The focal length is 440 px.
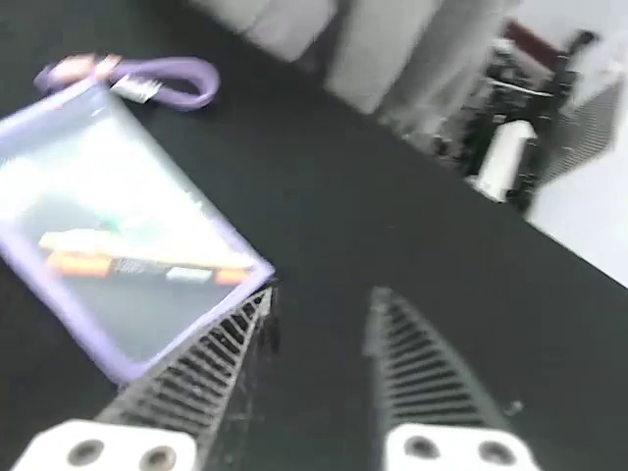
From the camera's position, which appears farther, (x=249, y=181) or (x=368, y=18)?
(x=368, y=18)

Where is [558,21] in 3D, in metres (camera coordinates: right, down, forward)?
(0.833, -0.702, 1.489)

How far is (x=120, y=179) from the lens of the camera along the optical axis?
1.174 ft

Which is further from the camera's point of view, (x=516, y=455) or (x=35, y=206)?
(x=35, y=206)

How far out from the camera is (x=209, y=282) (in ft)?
1.127

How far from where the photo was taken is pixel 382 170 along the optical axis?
1.376 ft

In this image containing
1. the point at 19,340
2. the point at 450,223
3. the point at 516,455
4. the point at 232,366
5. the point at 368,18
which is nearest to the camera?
the point at 516,455

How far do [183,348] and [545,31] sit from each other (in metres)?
1.814

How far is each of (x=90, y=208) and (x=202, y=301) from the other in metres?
0.113

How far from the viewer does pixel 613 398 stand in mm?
393

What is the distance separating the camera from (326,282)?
1.217 ft

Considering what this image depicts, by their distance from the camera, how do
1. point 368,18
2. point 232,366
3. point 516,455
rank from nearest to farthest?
point 516,455, point 232,366, point 368,18

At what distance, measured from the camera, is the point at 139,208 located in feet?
1.158

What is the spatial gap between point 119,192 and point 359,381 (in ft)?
0.790

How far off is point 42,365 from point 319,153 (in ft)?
0.895

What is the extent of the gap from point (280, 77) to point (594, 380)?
39.8 cm

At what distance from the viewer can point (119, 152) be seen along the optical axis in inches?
14.35

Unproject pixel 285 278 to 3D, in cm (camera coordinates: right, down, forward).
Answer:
(-2.0, 3.8, 36.4)

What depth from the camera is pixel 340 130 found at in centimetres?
42.4

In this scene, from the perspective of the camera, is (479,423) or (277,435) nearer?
(479,423)

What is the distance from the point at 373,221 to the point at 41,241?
264mm

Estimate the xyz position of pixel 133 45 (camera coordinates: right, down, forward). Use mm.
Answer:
(-159, -168, 405)

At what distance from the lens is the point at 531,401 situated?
37.5 cm
